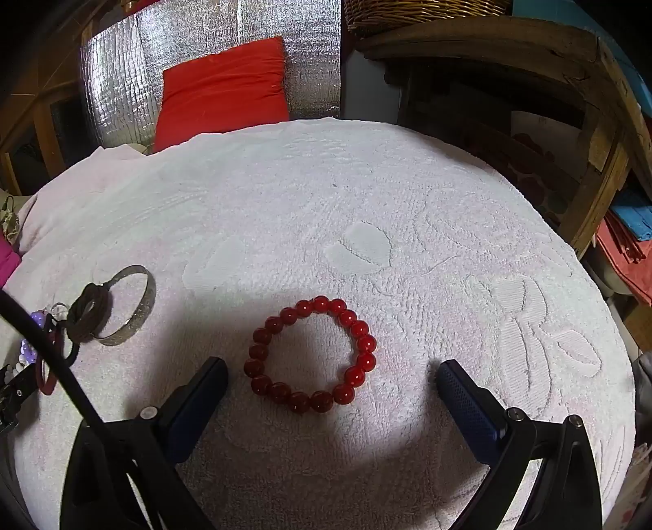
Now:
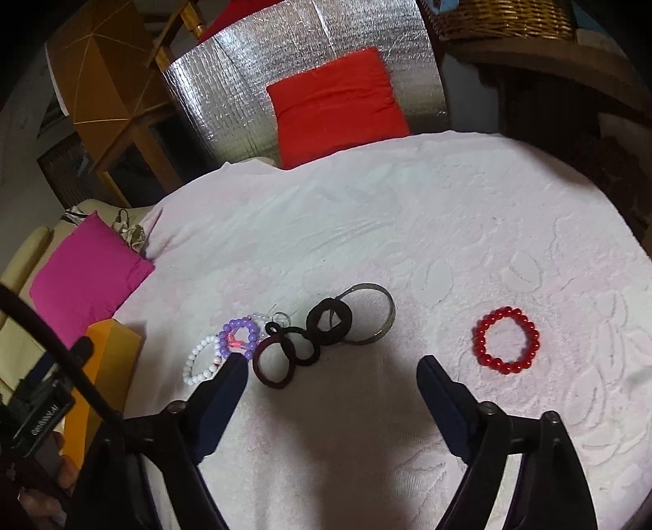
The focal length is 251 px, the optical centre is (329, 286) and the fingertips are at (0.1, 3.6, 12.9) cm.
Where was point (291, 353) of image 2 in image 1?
[58, 350]
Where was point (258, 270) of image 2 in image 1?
[69, 257]
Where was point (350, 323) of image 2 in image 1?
[107, 315]
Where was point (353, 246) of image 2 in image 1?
[146, 224]
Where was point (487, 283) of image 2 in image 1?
[298, 264]
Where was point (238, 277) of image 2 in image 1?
[56, 267]
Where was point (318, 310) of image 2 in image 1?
[83, 300]
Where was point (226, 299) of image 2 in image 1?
[43, 291]
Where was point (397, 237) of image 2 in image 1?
[196, 211]
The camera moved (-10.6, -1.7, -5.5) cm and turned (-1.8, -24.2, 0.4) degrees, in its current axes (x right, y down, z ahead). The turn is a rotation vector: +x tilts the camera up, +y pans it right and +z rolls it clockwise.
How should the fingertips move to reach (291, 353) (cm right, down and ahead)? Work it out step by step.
Match in image 1: (58, 350)
Lens distortion: too large to triangulate
Depth ≈ 22.4 cm
Right of the camera ≈ -3.6 cm
Down from the camera ≈ 6.1 cm
Offset = (right, down, depth) − fingertips = (-3.6, 6.1, 22.4) − (0.1, 3.6, 12.9) = (-3.7, 2.5, 9.5) cm
Between the fingers? no
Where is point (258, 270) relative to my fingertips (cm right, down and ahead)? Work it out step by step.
Match in image 1: (69, 257)
Lens distortion: too large to triangulate
Depth ≈ 32.8 cm
Right of the camera ≈ -9.6 cm
Down from the camera ≈ -2.2 cm
Offset = (right, down, depth) − fingertips = (-9.6, -2.2, 32.8) − (0.1, 3.6, 12.9) = (-9.7, -5.8, 19.9) cm
Between the fingers? no
